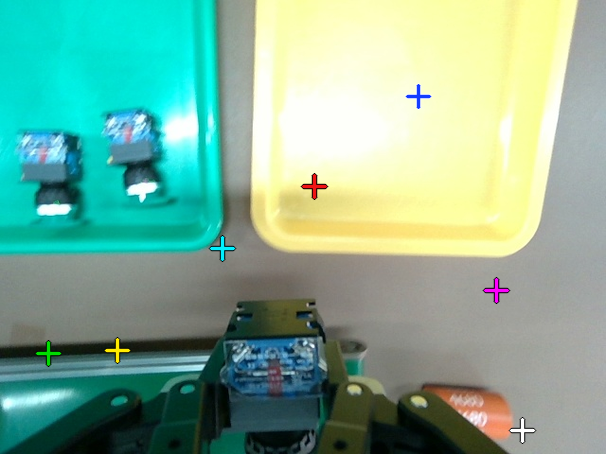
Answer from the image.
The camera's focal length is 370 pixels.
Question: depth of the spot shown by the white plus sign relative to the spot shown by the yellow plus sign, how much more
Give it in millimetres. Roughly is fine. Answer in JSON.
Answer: {"result_mm": 62}

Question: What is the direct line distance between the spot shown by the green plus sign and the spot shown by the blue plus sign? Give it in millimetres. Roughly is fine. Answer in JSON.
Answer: {"result_mm": 423}

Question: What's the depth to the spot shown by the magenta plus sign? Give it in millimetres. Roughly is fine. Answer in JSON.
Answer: {"result_mm": 379}

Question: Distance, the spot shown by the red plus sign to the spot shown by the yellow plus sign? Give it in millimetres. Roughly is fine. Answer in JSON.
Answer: {"result_mm": 247}

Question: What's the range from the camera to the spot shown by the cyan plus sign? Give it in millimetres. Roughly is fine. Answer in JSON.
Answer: {"result_mm": 344}

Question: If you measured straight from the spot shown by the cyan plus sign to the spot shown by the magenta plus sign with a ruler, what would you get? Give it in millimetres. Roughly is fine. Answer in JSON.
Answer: {"result_mm": 282}

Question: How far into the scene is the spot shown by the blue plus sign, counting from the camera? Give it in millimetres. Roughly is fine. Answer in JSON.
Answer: {"result_mm": 333}

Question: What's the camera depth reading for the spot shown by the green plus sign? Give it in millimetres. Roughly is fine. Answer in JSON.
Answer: {"result_mm": 347}

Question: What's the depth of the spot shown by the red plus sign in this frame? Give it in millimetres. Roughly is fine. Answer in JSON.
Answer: {"result_mm": 340}

